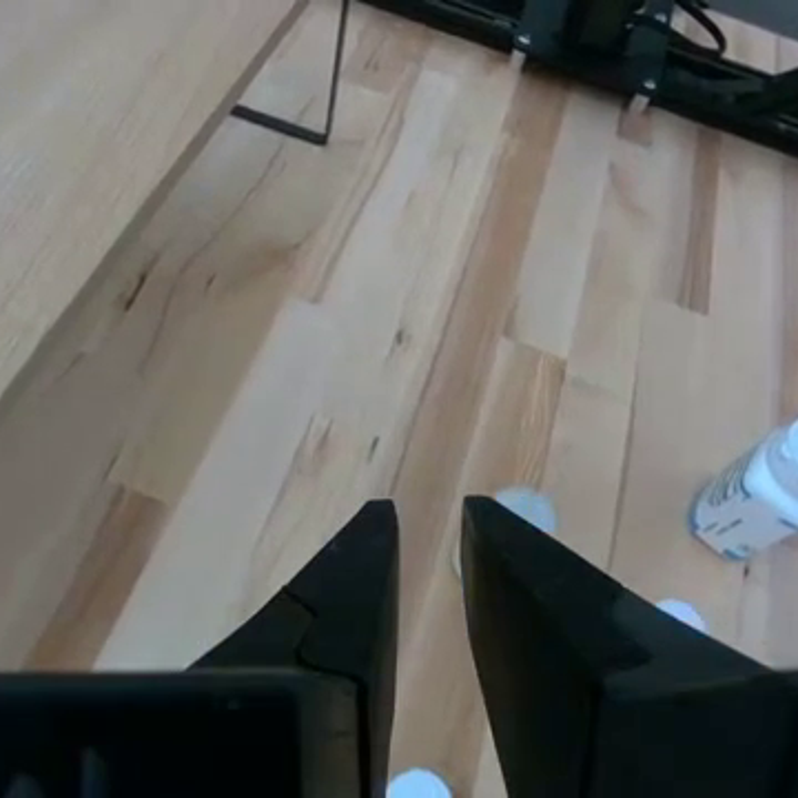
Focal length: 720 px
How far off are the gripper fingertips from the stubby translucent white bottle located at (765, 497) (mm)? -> 303 millimetres.
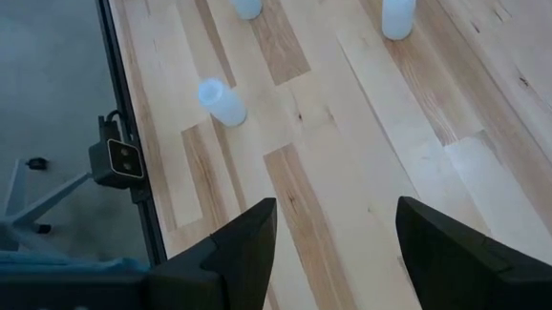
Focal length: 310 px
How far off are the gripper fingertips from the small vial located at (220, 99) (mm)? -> 240 millimetres.
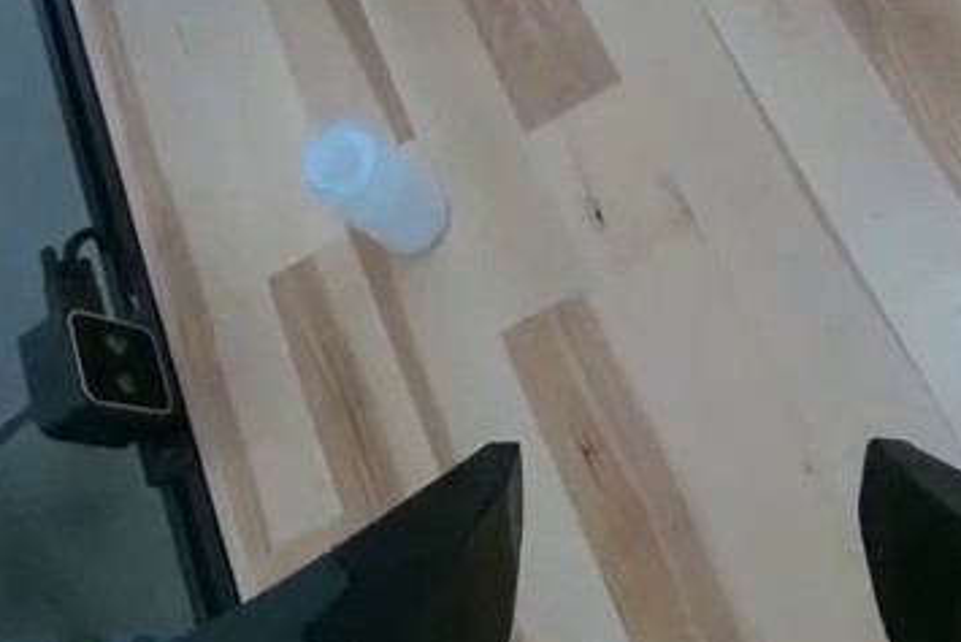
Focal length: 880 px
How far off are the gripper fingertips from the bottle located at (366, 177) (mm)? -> 239 millimetres.
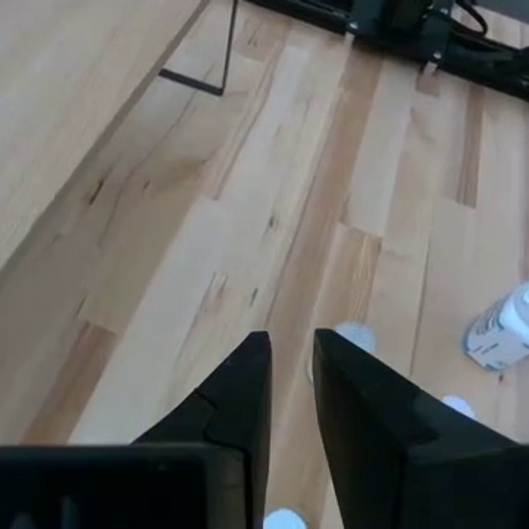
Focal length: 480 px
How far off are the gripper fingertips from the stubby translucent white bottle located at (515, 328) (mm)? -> 302 millimetres.
